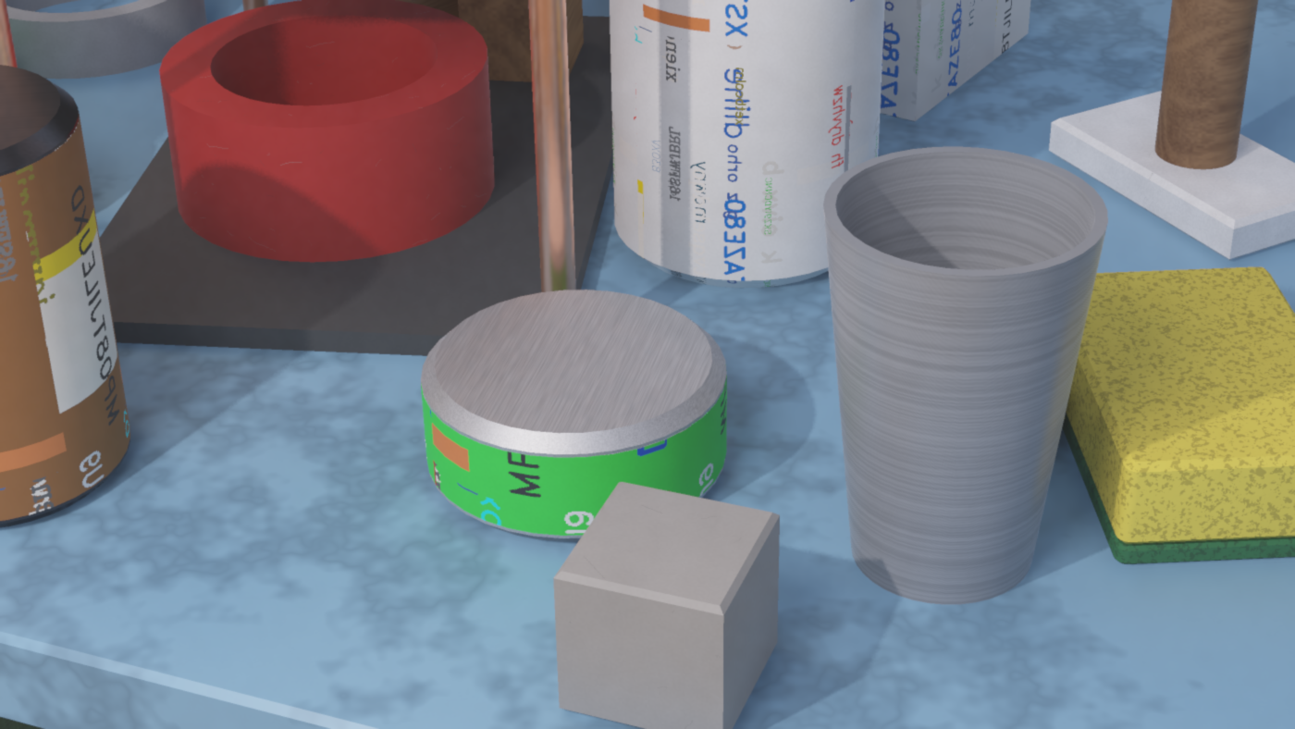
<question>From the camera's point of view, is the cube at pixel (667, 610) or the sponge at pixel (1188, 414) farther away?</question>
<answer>the sponge</answer>
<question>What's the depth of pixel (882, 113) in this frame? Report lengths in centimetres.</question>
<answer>Roughly 82.4cm.</answer>
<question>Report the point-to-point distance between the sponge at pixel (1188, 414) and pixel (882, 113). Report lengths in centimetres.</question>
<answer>About 26.9cm, straight-line.</answer>
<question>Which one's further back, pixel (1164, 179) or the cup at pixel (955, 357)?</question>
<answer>Pixel (1164, 179) is farther.</answer>
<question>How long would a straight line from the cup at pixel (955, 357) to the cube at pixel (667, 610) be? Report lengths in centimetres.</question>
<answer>That's roughly 9.1cm.</answer>
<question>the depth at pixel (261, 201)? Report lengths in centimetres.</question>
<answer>That's 70.7cm.</answer>
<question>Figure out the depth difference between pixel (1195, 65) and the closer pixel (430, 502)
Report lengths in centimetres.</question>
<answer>11.9cm, approximately.</answer>
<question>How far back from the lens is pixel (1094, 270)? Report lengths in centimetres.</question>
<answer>Its depth is about 52.7cm.</answer>
